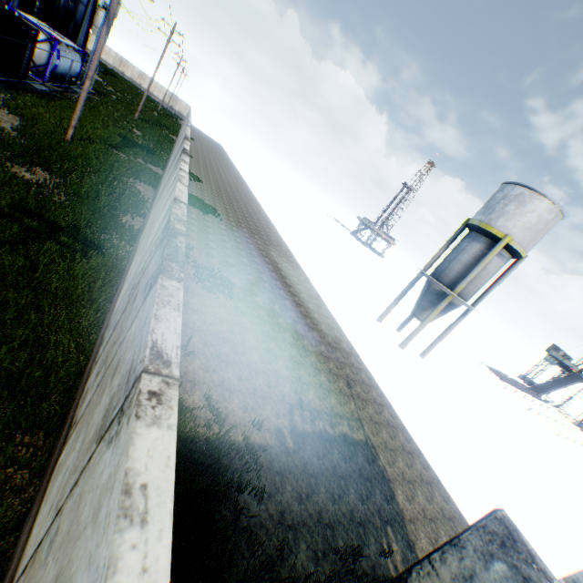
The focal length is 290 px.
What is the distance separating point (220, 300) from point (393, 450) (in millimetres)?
7963

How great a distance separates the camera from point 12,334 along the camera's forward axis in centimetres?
493

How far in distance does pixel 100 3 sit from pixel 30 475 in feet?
314

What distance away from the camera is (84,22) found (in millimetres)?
44344

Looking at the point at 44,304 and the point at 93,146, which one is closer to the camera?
the point at 44,304

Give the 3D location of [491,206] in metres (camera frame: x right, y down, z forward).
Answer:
(13.04, -5.56, 19.02)

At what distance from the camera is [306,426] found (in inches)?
319

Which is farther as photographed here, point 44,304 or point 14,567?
point 44,304

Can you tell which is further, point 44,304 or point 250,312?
point 250,312

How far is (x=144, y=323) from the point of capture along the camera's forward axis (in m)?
2.25

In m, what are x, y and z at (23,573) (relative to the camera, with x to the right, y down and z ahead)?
(-2.16, 2.27, 2.35)

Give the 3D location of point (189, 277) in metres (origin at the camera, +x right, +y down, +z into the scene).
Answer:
(-3.84, -0.53, 10.92)

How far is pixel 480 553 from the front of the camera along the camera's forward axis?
8.90 ft

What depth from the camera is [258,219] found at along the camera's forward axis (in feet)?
90.6

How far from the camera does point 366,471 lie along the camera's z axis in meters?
8.09

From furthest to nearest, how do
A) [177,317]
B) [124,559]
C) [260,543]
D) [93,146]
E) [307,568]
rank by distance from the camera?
[93,146], [307,568], [260,543], [177,317], [124,559]

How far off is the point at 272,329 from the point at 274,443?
16.7 ft

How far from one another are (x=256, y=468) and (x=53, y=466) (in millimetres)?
3632

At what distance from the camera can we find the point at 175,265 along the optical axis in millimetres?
2869

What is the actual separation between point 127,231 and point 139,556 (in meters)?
11.2

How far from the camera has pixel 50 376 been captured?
4.73 m

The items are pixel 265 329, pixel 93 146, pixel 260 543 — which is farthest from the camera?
pixel 93 146

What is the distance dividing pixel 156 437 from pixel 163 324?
0.86 m
